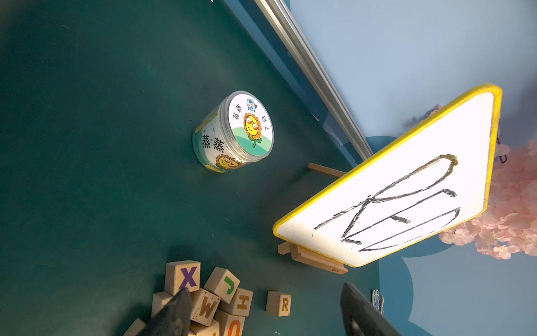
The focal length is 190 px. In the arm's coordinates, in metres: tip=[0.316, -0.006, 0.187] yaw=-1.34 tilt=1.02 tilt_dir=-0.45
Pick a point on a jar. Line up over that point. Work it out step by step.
Jar: pixel (232, 133)
Spot straight below the gripper: (154, 260)
Error right in the picture ≈ 0.037 m
Error up in the picture ≈ 0.129 m
Picture right, in the arm's axes = (cos(yaw), sin(yaw)) = (cos(-1.34), sin(-1.34)) = (0.229, -0.973)
Picture up, in the arm's axes = (-sin(yaw), cos(yaw)) = (0.973, 0.229)
Move = error right * picture right + error up * picture up = 0.037 * (0.229, -0.973) + 0.129 * (0.973, 0.229) = (0.134, -0.006) m
New position = tip + move = (0.316, -0.006) + (0.134, -0.006) = (0.450, -0.012) m
Length of the move = sqrt(0.134^2 + (-0.006)^2) = 0.134 m
Lined up to begin with (within 0.02 m)? 0.134 >= 0.02, so no
